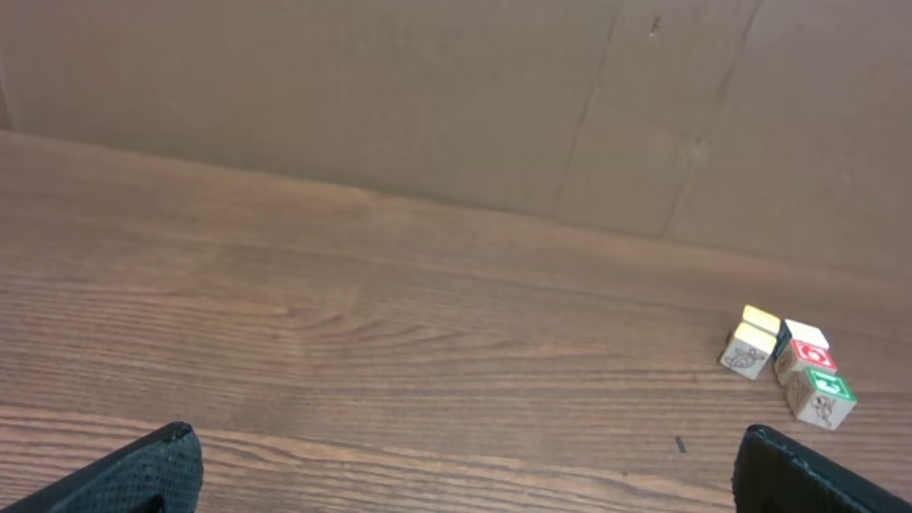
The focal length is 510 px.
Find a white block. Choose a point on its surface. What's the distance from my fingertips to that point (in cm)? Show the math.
Where the fingertips would meet: at (456, 452), depth ≈ 9.5 cm
White block: at (818, 393), depth ≈ 37.7 cm
Forward = object depth - fingertip depth = 37.7 - 9.5 = 28.2 cm
Right of the fingertips ≈ 26.6 cm
Down from the fingertips ≈ 5.7 cm
Total distance = √(forward² + right² + down²) = √(28.2² + 26.6² + 5.7²) = 39.2 cm
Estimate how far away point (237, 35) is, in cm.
54.7
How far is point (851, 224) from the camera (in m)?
0.651
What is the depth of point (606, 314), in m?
0.470
